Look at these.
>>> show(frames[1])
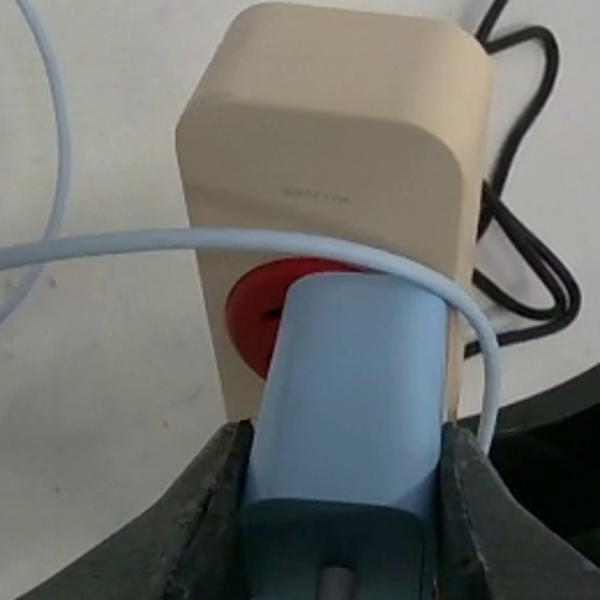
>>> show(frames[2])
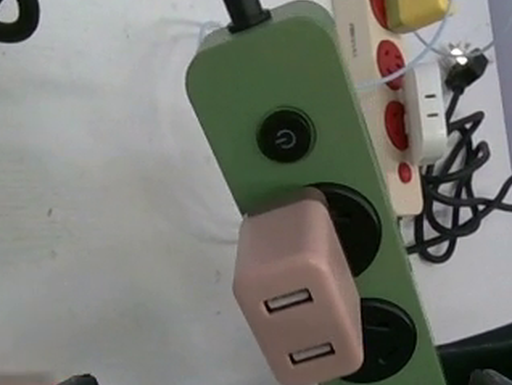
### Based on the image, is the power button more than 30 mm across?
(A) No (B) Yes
A

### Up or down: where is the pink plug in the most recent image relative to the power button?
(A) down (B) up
A

